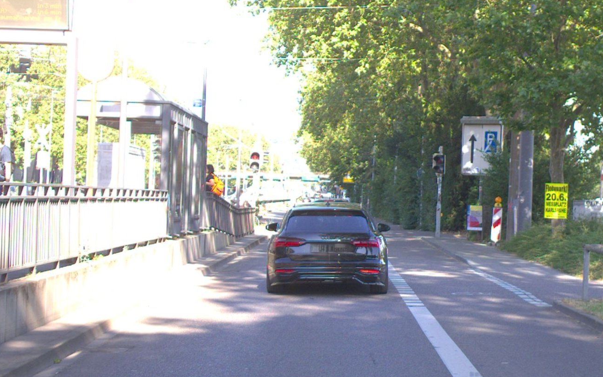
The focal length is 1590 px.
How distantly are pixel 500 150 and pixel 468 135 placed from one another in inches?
397

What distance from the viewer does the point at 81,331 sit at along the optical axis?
15946 millimetres

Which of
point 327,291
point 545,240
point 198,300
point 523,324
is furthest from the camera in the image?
point 545,240

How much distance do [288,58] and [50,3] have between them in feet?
125

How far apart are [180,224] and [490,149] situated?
89.5 feet

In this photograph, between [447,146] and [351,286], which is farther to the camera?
[447,146]

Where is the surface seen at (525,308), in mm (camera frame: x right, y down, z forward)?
(3001, 1598, 21171)

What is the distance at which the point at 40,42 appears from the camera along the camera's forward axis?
19646mm

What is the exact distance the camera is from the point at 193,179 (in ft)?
104

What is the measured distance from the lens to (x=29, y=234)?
15.6m

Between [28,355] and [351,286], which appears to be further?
[351,286]

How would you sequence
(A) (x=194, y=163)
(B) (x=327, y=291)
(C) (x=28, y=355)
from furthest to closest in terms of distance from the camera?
(A) (x=194, y=163) → (B) (x=327, y=291) → (C) (x=28, y=355)

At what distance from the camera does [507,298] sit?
76.2 ft

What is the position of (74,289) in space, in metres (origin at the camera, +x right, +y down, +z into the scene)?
(-2.49, 1.10, 17.48)

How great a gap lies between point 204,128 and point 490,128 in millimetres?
22659

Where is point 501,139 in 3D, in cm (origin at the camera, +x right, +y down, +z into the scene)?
(688, -167, 5447)

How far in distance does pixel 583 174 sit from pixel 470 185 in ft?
51.0

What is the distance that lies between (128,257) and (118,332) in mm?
4528

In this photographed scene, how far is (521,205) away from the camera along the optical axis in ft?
176

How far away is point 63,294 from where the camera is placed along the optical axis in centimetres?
1683

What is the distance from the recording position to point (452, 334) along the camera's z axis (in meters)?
17.1

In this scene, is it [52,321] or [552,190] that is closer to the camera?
[52,321]

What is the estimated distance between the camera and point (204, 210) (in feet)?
114
